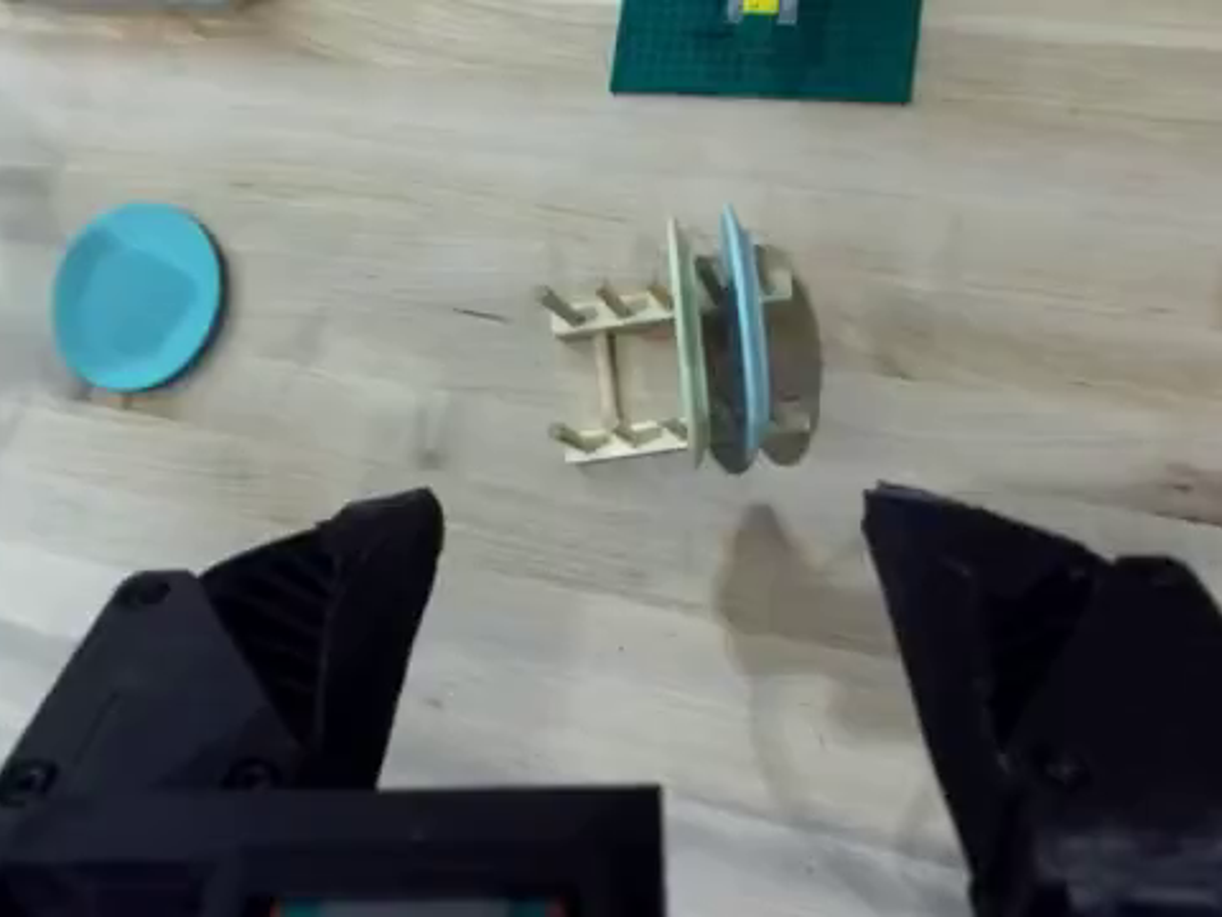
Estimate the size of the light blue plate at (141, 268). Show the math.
Physical size ≈ 11.5 cm
Edge pixels: (137, 205), (137, 390)
Apparent size = 390 - 205 = 185 px
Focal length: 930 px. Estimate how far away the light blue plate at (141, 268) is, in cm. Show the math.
Distance from the camera = focal length * physical size / apparent size = 930 * 11.5 / 185 = 57.8 cm
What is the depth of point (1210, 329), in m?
0.435
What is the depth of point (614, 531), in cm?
48.6
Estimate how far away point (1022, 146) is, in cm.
46.2
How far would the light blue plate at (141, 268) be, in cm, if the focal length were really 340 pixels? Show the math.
Distance from the camera = focal length * physical size / apparent size = 340 * 11.5 / 185 = 21.1 cm
